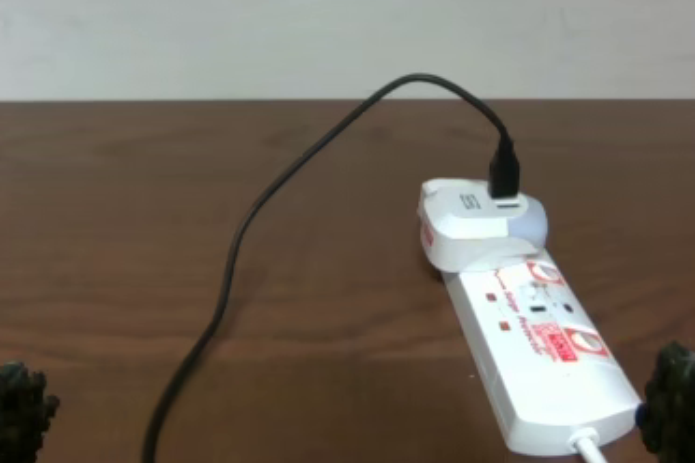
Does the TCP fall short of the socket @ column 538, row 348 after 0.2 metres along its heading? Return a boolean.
false

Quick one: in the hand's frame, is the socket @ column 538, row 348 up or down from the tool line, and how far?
down 0.120 metres

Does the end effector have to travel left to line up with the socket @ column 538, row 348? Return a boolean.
false

